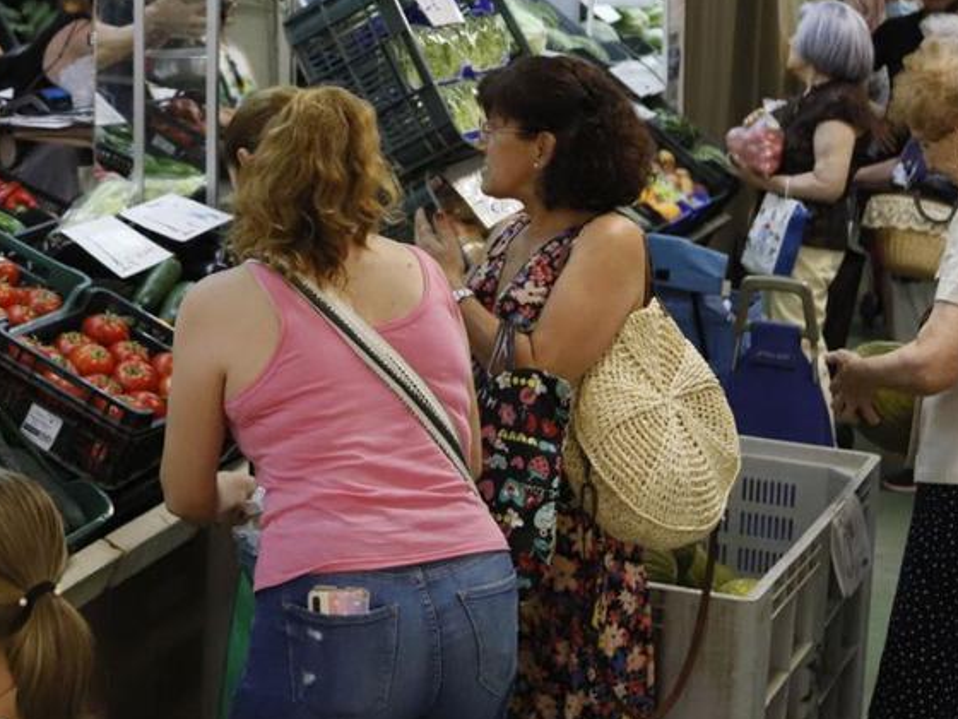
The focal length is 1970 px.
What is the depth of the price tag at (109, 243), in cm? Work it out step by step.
Opposite edges: (60, 230), (172, 253)
Physical size: about 23.6 cm
Size in pixels = sqrt((172 - 60)^2 + (253 - 230)^2) = 114 px
Distance = focal length * physical size / size in pixels = 1970 * 23.6 / 114 = 407.8 cm
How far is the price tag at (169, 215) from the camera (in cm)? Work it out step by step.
Opposite edges: (120, 213), (231, 218)
Physical size: about 24.6 cm
Size in pixels = sqrt((231 - 120)^2 + (218 - 213)^2) = 111 px
Distance = focal length * physical size / size in pixels = 1970 * 24.6 / 111 = 436.6 cm
